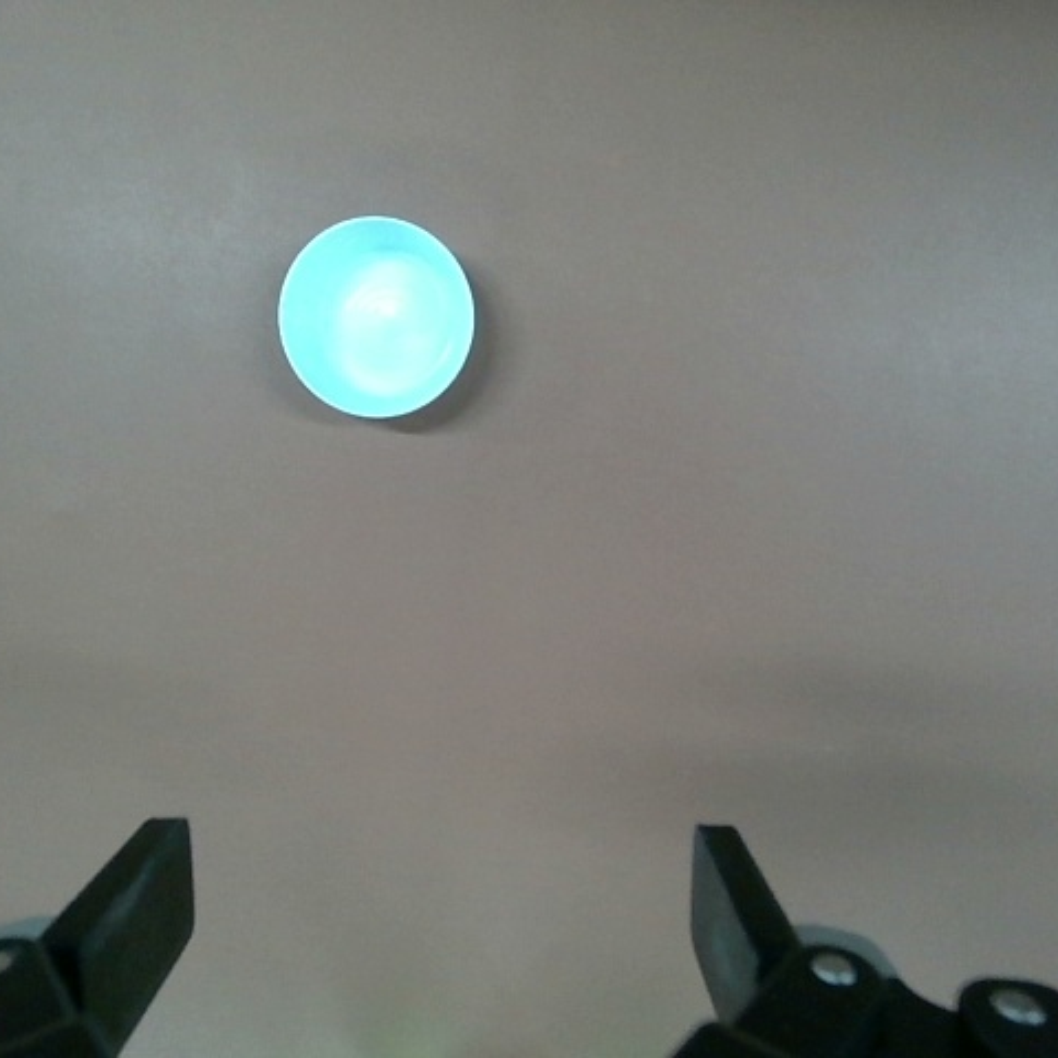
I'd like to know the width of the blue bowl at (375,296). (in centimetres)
12 cm
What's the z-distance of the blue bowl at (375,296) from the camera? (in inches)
22 in
